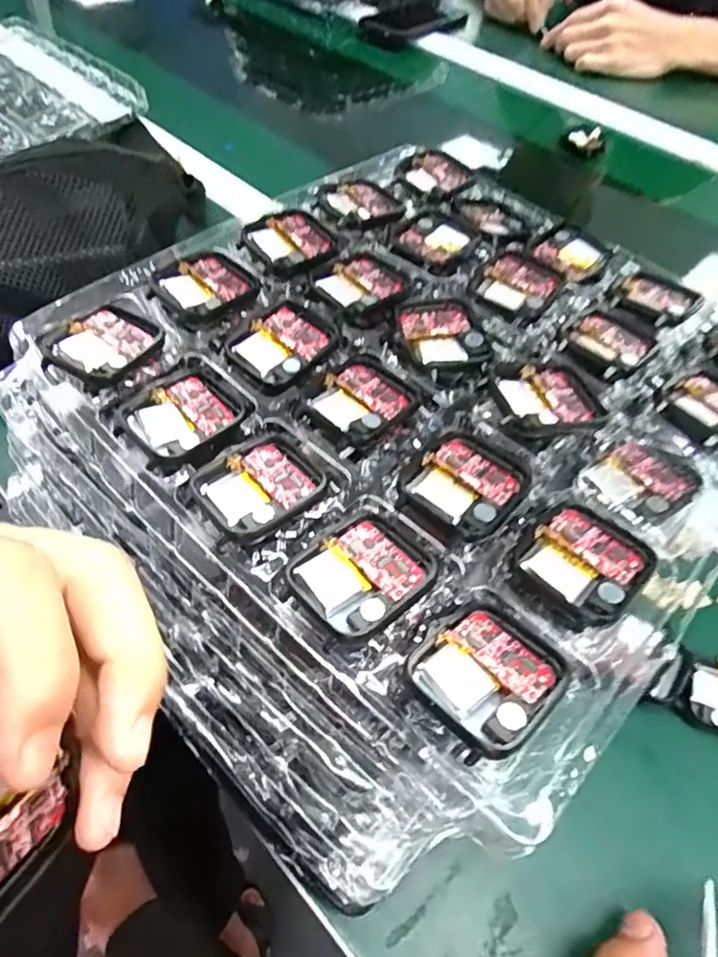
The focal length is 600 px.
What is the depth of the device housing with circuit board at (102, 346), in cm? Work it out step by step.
Edges: (61, 368), (148, 321)
Actual span ≈ 4.2 cm
Apparent span = √((148 − 61)² + (368 − 321)²) = 99 px
Depth = focal length × actual span ÷ apparent span = 600 × 4.2 ÷ 99 = 25.5 cm
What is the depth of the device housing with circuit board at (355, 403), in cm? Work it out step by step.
Edges: (327, 374), (392, 429)
Actual span ≈ 3.5 cm
Apparent span = √((392 − 327)² + (429 − 374)²) = 85 px
Depth = focal length × actual span ÷ apparent span = 600 × 3.5 ÷ 85 = 24.7 cm
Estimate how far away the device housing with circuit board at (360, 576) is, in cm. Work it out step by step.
Edges: (316, 613), (400, 536)
Actual span ≈ 3.8 cm
Apparent span = √((400 − 316)² + (613 − 536)²) = 114 px
Depth = focal length × actual span ÷ apparent span = 600 × 3.8 ÷ 114 = 20.0 cm
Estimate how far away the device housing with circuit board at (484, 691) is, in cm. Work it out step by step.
Edges: (426, 639), (534, 724)
Actual span ≈ 4.1 cm
Apparent span = √((534 − 426)² + (724 − 639)²) = 137 px
Depth = focal length × actual span ÷ apparent span = 600 × 4.1 ÷ 137 = 18.0 cm
